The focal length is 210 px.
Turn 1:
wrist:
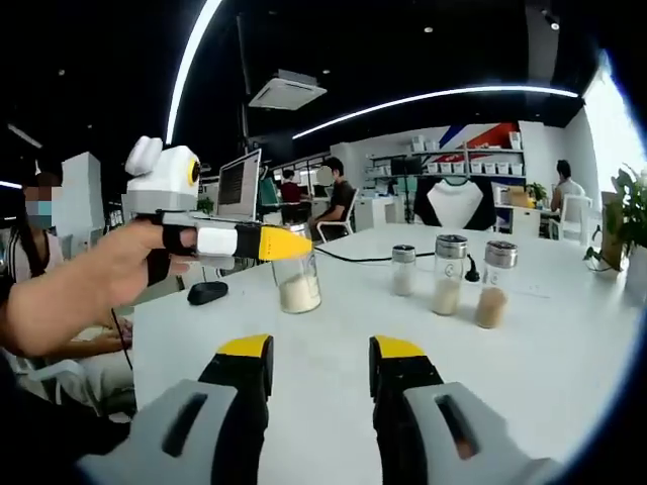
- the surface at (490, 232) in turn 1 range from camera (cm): 75.7
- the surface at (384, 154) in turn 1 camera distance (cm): 542.3
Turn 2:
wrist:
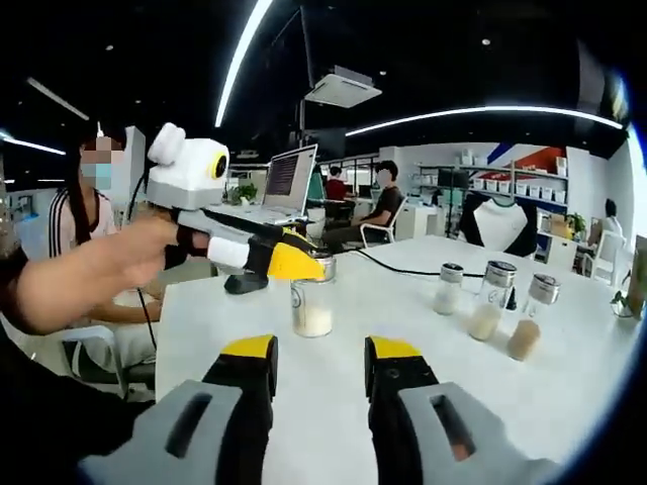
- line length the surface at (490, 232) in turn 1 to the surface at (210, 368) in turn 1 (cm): 108.9
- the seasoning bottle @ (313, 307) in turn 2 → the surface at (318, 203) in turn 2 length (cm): 189.7
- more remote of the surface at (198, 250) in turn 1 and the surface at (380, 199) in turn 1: surface at (380, 199) in turn 1
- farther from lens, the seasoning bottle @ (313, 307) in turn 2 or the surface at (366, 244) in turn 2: surface at (366, 244) in turn 2
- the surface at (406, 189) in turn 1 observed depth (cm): 363.3
